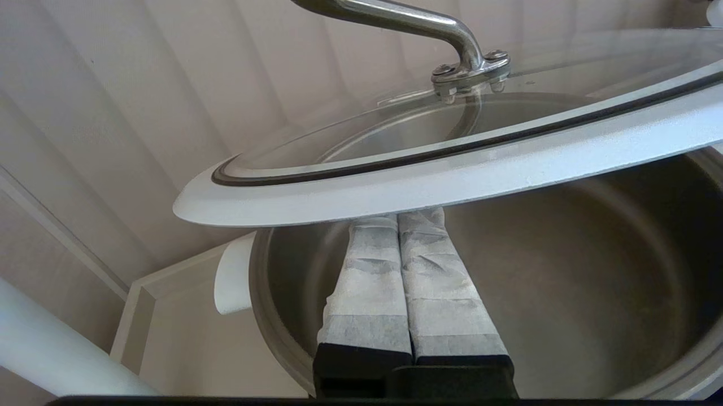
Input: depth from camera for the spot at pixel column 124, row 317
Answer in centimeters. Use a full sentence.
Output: The spot at pixel column 124, row 317 is at a depth of 42.5 centimeters.
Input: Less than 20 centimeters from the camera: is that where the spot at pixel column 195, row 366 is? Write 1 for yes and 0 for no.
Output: 0
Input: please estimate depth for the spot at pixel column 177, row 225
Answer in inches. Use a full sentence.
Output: Along the camera's viewing axis, the spot at pixel column 177, row 225 is 17.8 inches out.
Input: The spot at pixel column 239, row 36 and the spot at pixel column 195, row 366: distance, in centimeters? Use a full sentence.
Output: Taking depth into account, the spot at pixel column 239, row 36 and the spot at pixel column 195, row 366 are 33.1 centimeters apart.
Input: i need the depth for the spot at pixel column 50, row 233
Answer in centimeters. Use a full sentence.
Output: Looking through the camera, the spot at pixel column 50, row 233 is about 40.6 centimeters away.
